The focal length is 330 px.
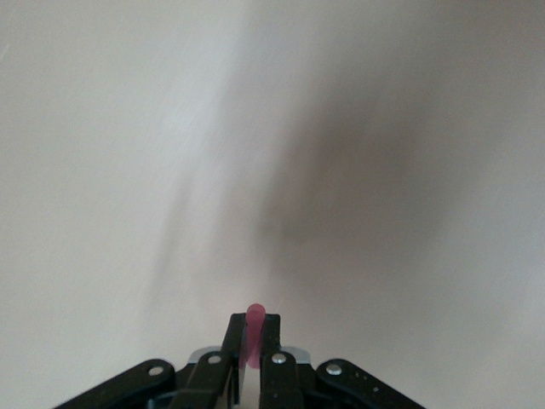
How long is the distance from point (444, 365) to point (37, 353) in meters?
0.320

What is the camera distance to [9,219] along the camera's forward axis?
22.2 centimetres

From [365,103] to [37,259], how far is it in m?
0.247

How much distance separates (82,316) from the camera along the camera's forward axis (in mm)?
245

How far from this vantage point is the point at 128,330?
0.815 feet

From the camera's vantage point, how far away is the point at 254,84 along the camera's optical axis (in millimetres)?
200

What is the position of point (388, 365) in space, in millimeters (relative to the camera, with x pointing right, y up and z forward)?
(90, -125, 260)

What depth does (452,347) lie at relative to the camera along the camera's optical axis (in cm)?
25.6

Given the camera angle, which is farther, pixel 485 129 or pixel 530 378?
pixel 530 378

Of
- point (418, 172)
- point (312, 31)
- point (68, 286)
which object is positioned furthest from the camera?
point (68, 286)

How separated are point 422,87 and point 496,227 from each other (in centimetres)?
11.2

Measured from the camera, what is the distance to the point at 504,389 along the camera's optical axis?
0.881 ft

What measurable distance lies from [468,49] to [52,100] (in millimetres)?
255

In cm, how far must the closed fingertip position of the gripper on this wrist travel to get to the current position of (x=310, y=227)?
8.7

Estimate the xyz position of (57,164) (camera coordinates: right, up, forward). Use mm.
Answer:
(-141, 28, 212)

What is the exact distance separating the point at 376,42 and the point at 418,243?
0.135 metres

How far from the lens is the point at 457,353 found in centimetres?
25.8

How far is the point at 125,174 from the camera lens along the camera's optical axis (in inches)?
8.45

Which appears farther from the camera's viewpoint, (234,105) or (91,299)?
(91,299)

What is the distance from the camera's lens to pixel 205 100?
7.97 inches

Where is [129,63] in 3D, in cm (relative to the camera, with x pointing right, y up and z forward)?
(-8.7, 8.7, 19.6)

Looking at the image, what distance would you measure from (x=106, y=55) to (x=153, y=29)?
0.106ft

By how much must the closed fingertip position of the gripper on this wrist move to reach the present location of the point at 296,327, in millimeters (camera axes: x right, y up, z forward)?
(27, -28, 85)

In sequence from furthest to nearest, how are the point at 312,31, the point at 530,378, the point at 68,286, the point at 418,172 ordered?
the point at 530,378, the point at 68,286, the point at 418,172, the point at 312,31

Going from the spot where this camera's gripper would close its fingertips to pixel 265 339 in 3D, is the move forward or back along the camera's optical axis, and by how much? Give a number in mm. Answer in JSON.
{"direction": "back", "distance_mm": 30}

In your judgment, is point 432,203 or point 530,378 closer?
point 432,203

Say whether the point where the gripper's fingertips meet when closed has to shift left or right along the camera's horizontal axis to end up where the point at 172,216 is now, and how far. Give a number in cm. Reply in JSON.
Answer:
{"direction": "left", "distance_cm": 5.9}
